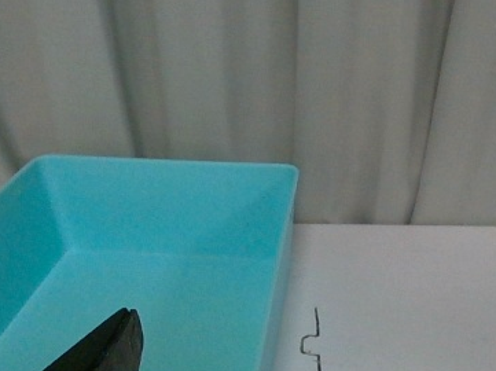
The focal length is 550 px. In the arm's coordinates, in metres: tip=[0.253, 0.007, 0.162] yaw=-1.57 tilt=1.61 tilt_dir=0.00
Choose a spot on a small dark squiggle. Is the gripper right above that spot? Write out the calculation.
Small dark squiggle: at (318, 359)
Where the gripper would land: below the image
Gap right in the image ≈ 0.009 m
Gap up in the image ≈ 0.243 m
Image right, in the arm's axes = (cos(yaw), sin(yaw)) = (cos(-1.57), sin(-1.57)) = (0.001, -1.000)
Image up, in the arm's axes = (-sin(yaw), cos(yaw)) = (1.000, 0.001)
Move = gap right * image right + gap up * image up = 0.009 * (0.001, -1.000) + 0.243 * (1.000, 0.001) = (0.243, -0.009) m
Target = tip + move = (0.253, 0.007) + (0.243, -0.009) = (0.496, -0.002) m
Distance to move = sqrt(0.243^2 + (-0.009)^2) = 0.243 m
Lined up (within 0.02 m)? 0.243 >= 0.02, so no
